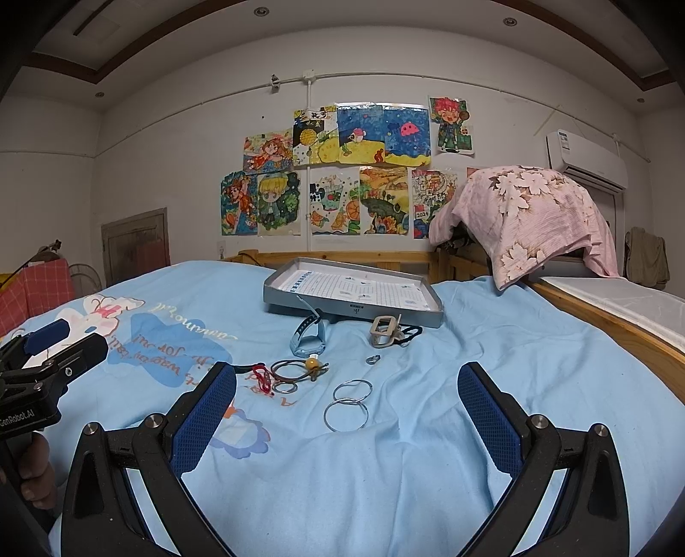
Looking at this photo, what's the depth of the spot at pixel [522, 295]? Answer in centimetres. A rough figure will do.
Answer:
47 centimetres
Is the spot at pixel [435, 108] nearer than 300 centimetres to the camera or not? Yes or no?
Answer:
yes
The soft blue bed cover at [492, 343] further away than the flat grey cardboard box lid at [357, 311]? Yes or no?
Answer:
no
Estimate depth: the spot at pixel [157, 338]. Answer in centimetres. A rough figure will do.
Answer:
34 centimetres
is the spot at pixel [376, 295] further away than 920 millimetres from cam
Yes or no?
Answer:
no
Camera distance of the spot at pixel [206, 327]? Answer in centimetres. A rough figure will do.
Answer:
42 centimetres
